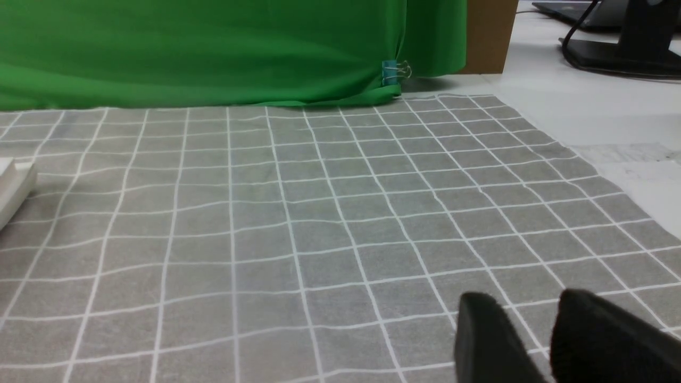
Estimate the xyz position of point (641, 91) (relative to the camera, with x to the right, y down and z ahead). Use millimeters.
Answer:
(399, -149, 665)

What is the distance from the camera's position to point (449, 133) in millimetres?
542

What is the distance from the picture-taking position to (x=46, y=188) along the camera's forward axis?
424 millimetres

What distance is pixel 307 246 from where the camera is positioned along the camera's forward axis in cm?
36.9

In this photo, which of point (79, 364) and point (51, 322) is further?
point (51, 322)

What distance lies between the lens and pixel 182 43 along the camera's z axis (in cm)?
55.6

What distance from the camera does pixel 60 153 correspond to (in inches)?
18.80

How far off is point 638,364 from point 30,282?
362mm

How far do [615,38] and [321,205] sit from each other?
71.6cm

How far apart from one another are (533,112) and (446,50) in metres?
0.134

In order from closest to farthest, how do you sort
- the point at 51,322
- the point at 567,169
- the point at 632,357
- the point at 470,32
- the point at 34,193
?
the point at 632,357 → the point at 51,322 → the point at 34,193 → the point at 567,169 → the point at 470,32

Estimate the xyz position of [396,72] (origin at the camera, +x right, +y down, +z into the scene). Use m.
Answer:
(0.057, -0.160, 0.603)

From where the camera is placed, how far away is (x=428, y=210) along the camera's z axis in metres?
0.413

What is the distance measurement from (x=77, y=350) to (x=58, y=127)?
33.3 centimetres

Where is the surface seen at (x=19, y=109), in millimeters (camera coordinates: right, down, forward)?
(-381, -104, 558)

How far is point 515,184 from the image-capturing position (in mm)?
453

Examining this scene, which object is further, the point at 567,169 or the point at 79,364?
the point at 567,169

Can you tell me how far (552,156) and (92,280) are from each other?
433 millimetres

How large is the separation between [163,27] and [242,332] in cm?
39.9

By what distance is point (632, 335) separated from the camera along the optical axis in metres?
0.087

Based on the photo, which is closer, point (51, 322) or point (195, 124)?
point (51, 322)

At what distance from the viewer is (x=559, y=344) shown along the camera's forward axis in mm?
106

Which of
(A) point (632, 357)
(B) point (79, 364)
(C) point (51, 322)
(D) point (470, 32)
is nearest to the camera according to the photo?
(A) point (632, 357)
